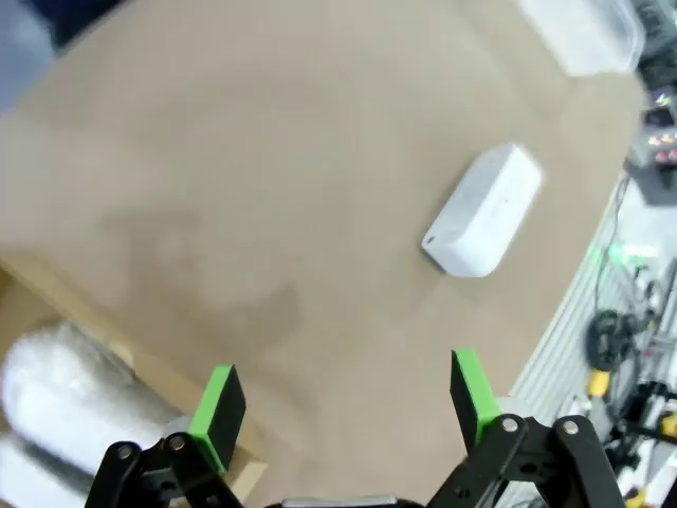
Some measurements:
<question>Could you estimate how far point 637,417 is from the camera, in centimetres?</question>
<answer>Roughly 74.5 centimetres.</answer>
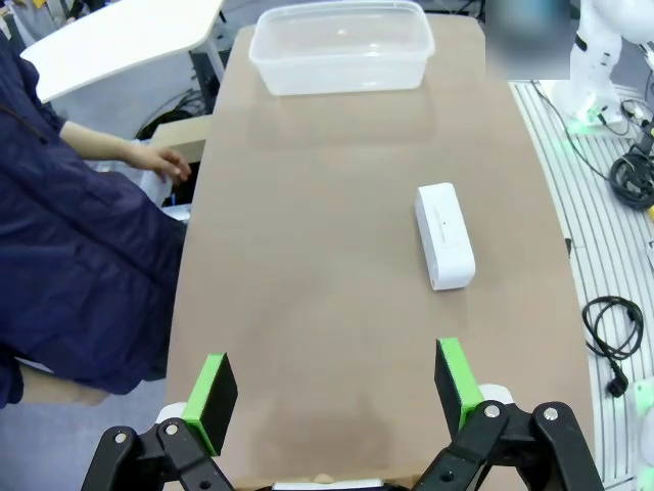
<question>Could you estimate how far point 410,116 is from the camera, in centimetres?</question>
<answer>Roughly 62.4 centimetres.</answer>
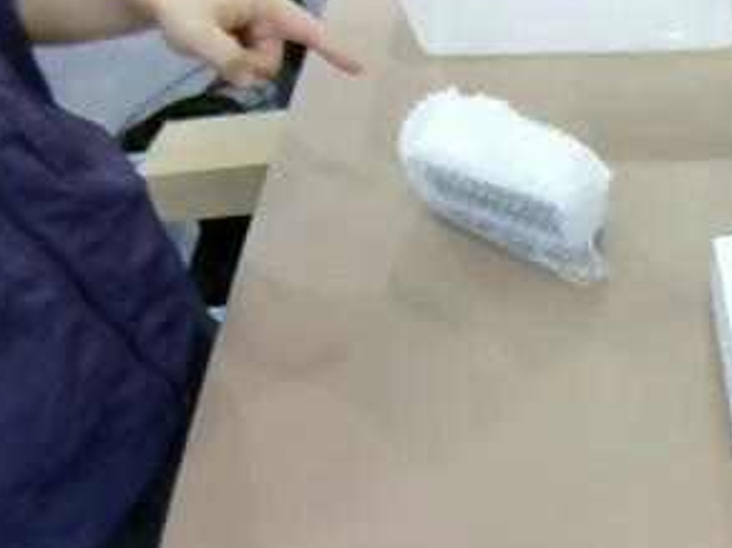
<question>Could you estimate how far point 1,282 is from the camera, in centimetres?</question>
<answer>Roughly 56.6 centimetres.</answer>
